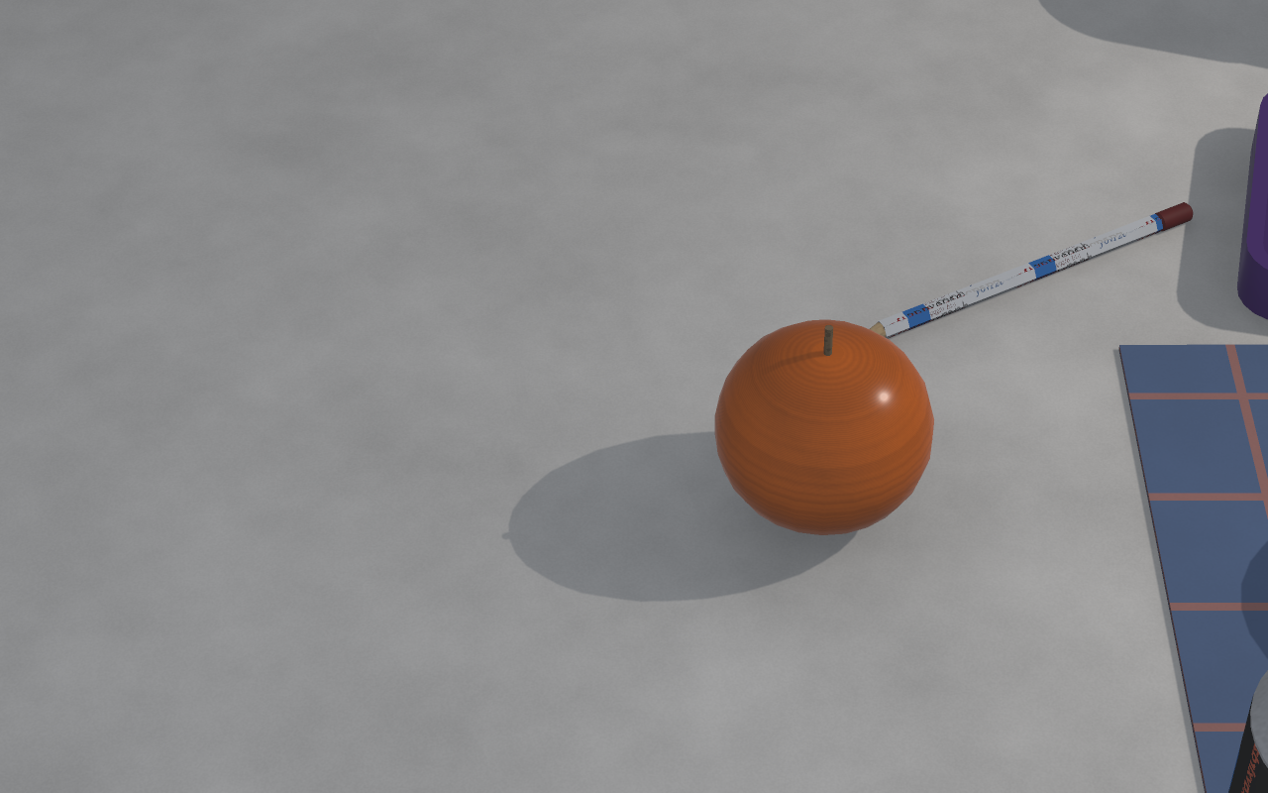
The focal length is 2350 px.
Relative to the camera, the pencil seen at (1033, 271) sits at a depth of 81.3 centimeters.
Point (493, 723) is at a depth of 68.2 centimeters.
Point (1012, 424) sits 76.7 centimeters from the camera.
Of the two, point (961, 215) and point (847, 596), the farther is point (961, 215).
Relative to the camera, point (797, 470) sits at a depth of 69.4 centimeters.
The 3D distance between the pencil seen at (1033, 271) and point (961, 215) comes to 4.4 centimeters.
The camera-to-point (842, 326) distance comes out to 71.5 centimeters.
